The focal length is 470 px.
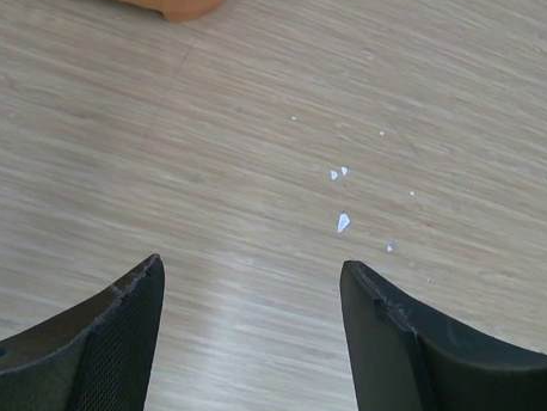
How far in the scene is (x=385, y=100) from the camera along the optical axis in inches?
16.72

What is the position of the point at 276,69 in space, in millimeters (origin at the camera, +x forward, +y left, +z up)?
(406, -2, 117)

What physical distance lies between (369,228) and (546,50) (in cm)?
27.1

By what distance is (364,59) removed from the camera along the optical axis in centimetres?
42.7

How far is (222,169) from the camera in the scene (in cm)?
38.2

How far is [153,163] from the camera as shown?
0.37m

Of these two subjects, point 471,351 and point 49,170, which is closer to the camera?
point 471,351

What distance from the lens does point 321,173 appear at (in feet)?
1.31

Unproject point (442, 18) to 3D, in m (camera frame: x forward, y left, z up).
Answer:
(0.453, -0.162, 0.180)

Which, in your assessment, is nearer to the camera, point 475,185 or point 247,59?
point 247,59

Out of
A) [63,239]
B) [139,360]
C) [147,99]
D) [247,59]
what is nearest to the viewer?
[139,360]

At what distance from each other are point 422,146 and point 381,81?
0.07 metres

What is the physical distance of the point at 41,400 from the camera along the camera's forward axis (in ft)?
0.21

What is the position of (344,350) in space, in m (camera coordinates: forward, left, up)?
(0.380, -0.058, -0.118)

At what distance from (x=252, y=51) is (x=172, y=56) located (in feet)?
0.22

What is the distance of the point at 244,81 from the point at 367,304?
0.31 m

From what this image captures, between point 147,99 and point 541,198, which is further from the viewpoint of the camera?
point 541,198

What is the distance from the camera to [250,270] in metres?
0.37

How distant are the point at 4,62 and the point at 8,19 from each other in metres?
0.04

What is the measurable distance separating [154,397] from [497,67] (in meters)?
0.43

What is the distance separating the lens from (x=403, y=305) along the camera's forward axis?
0.342ft

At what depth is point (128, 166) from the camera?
0.36 metres

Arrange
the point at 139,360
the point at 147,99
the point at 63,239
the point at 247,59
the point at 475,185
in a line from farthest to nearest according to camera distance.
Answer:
the point at 475,185 > the point at 247,59 > the point at 147,99 > the point at 63,239 > the point at 139,360
